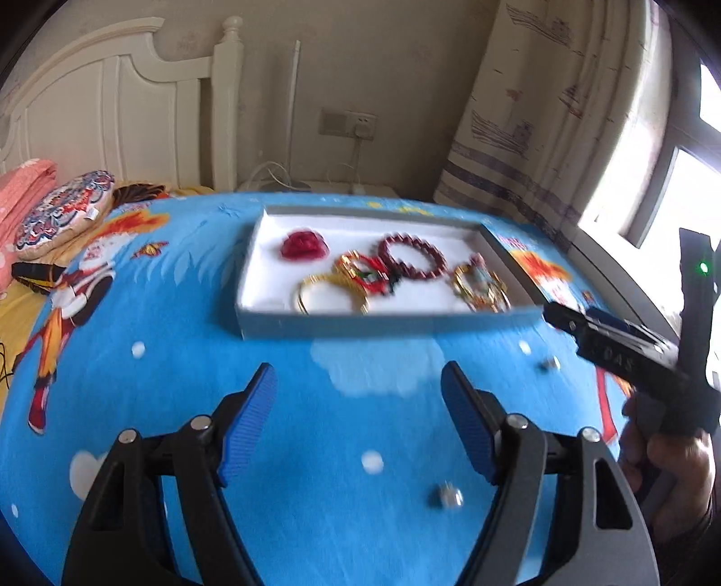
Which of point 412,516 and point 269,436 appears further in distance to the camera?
point 269,436

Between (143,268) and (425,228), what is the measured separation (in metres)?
0.341

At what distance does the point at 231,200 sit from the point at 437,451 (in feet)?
1.238

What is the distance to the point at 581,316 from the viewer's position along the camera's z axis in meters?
0.153

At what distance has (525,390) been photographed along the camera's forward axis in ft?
0.644

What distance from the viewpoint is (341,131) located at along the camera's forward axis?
753mm

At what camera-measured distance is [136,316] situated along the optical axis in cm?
18.6

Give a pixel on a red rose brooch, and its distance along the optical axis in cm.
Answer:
(303, 246), 26.0 cm

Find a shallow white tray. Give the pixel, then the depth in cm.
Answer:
[388,322], 20.3 cm

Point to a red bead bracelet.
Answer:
(412, 257)

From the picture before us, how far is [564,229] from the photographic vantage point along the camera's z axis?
42.9 cm

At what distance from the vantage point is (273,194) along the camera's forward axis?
37.7 centimetres

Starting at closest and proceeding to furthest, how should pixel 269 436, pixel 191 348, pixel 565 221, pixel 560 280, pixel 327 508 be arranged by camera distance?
pixel 327 508, pixel 269 436, pixel 191 348, pixel 560 280, pixel 565 221

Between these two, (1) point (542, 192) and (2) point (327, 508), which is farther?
(1) point (542, 192)

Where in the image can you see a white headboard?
[113,104]

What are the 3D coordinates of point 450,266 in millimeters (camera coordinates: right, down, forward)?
(106, -35, 309)

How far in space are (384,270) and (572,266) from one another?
0.399 meters

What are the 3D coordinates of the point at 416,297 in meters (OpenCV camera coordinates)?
(0.054, 0.000, 0.258)

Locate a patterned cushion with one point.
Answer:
(63,212)

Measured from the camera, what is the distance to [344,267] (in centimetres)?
26.4

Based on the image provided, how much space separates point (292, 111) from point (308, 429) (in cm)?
77.1

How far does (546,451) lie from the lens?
0.054 meters
